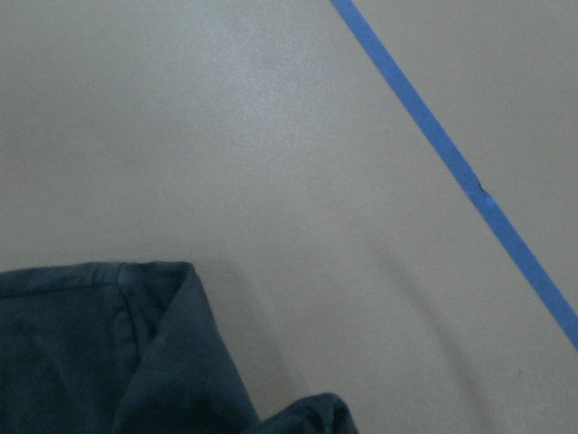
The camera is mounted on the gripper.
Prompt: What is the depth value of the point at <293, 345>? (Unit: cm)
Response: I'd say 20.0 cm.

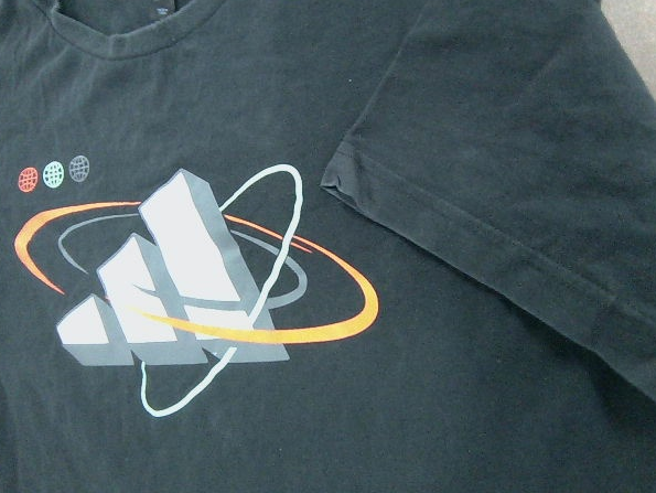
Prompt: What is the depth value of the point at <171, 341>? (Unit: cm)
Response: I'd say 30.3 cm.

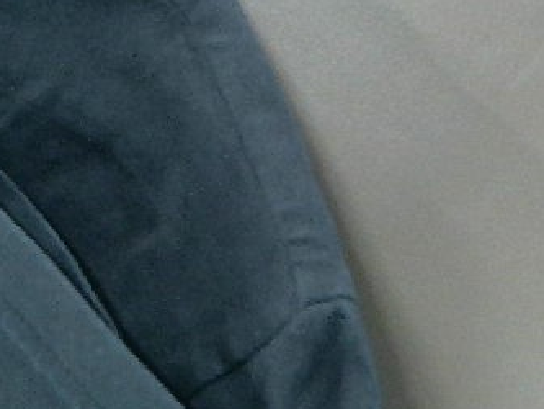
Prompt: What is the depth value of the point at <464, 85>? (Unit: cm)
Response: I'd say 20.2 cm.

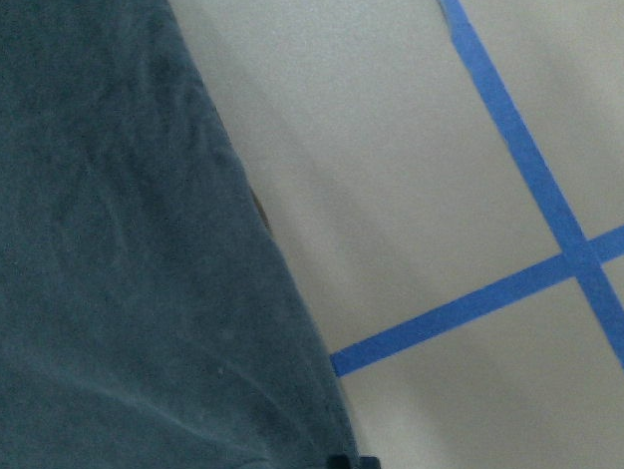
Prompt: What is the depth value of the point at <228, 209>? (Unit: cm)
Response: I'd say 20.1 cm.

